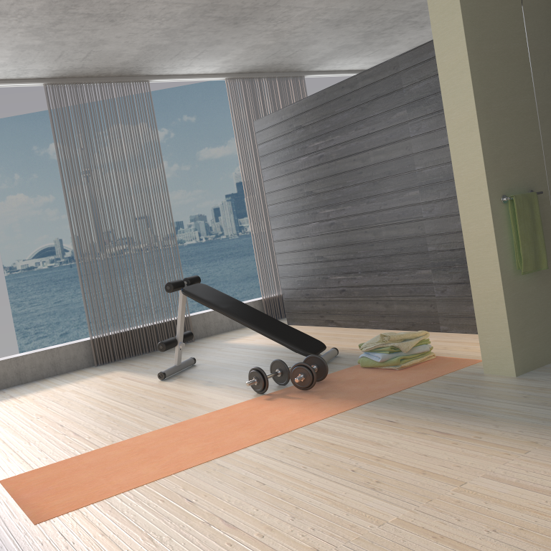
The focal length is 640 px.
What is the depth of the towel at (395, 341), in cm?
420.7
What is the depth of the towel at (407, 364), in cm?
419.9
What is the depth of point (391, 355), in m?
4.18
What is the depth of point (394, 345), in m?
4.19
